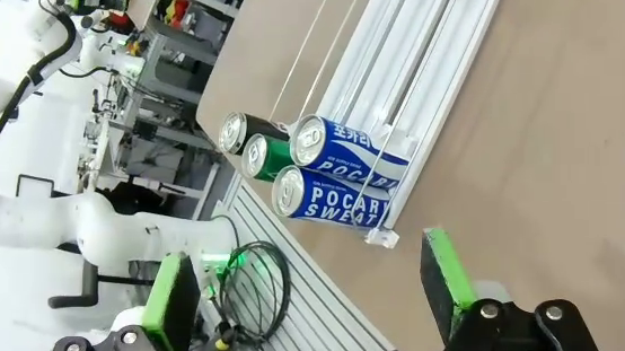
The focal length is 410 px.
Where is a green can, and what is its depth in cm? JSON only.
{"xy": [266, 156], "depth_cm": 45.0}
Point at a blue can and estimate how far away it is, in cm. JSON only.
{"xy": [329, 148], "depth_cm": 38.7}
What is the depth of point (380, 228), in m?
0.468
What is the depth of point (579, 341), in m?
0.081
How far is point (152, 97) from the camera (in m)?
2.471
